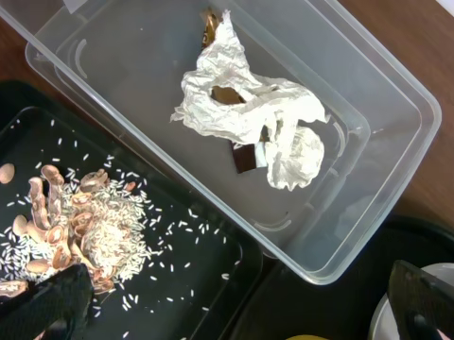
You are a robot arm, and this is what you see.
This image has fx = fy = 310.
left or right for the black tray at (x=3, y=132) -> left
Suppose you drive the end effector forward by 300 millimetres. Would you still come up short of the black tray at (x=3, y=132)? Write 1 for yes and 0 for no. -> 0
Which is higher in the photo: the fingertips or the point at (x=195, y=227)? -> the point at (x=195, y=227)
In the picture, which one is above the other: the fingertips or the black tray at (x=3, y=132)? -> the black tray at (x=3, y=132)
